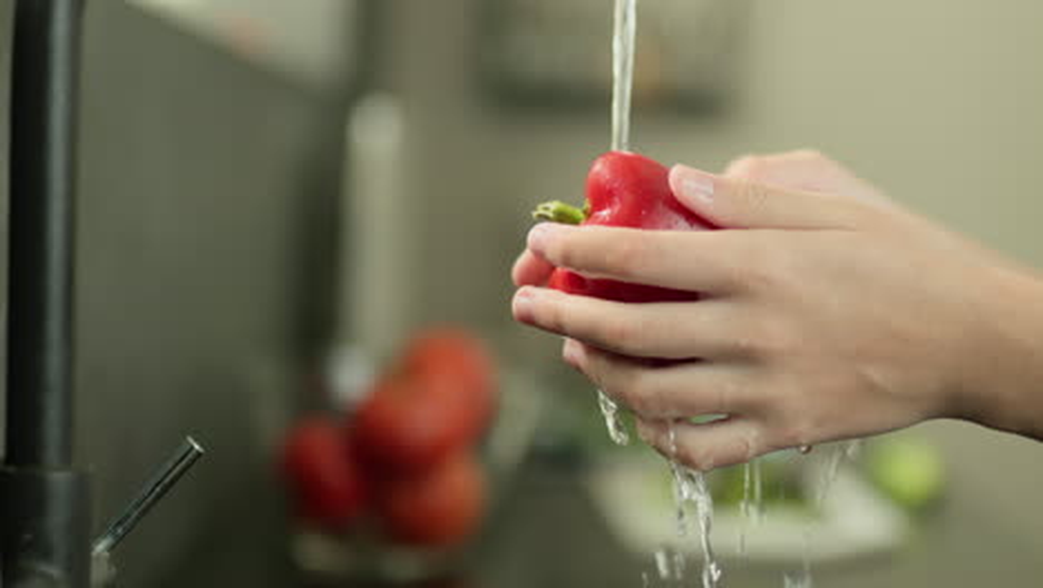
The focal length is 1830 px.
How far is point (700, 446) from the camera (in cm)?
68.7
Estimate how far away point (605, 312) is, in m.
0.663
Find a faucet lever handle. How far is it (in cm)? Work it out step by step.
Location: (148, 495)
Endpoints: (94, 555), (197, 444)
Size in pixels = √((197 - 94)² + (555 - 444)²) = 151 px
True size ≈ 5.7 cm
Distance from the camera = focal length · true size / size in pixels = 1830 · 5.7 / 151 = 69.1 cm
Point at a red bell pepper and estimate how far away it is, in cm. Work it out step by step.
Location: (622, 208)
Endpoints: (602, 297), (640, 157)
Size in pixels = √((640 - 602)² + (297 - 157)²) = 145 px
True size ≈ 5.7 cm
Distance from the camera = focal length · true size / size in pixels = 1830 · 5.7 / 145 = 71.9 cm
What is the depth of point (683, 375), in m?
0.673
